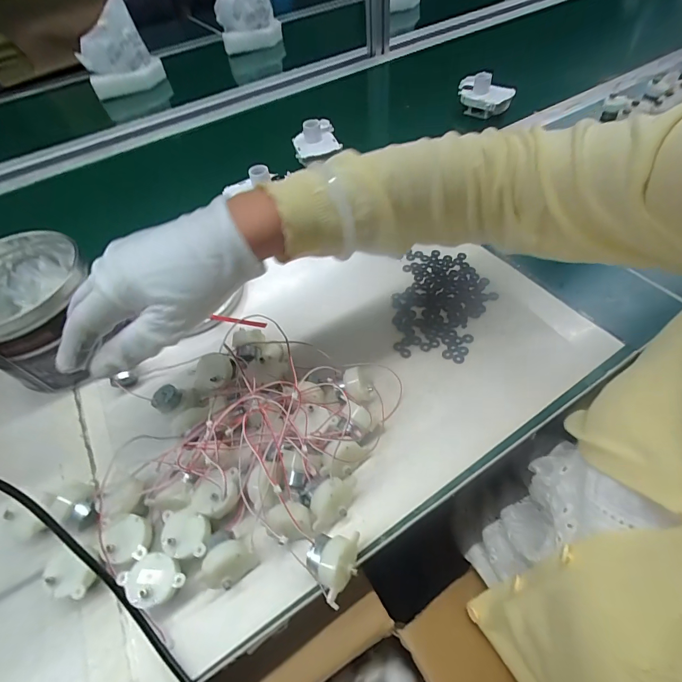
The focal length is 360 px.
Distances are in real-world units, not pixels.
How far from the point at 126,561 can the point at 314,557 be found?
0.440 feet

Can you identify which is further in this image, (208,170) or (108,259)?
(208,170)

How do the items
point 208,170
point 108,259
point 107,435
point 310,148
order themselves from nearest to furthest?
point 108,259 → point 107,435 → point 310,148 → point 208,170

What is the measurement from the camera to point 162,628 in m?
0.248

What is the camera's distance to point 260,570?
0.879 ft

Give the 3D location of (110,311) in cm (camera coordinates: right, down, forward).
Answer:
(-14.4, -1.8, 22.5)

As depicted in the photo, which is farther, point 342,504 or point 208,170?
point 208,170

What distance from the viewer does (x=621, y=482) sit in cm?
21.2

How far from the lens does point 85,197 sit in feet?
2.210

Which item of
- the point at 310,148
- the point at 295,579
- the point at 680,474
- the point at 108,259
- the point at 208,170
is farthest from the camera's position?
the point at 208,170

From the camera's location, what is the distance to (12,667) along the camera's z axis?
0.245m

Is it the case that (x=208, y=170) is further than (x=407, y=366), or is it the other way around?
(x=208, y=170)

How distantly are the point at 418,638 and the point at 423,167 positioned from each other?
1.173ft

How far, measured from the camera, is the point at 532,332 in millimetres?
366

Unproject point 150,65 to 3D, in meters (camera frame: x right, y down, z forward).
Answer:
(-0.424, -0.613, 0.802)

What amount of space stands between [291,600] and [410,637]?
10.4 centimetres

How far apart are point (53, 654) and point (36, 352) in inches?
9.06

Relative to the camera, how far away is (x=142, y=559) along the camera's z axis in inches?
10.07

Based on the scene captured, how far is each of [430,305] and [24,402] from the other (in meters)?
0.425

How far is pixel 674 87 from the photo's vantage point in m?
0.582

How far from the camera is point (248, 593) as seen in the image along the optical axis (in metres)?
0.261

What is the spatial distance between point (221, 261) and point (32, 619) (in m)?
0.291

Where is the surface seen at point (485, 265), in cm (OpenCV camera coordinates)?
(16.8, -8.8, 41.9)
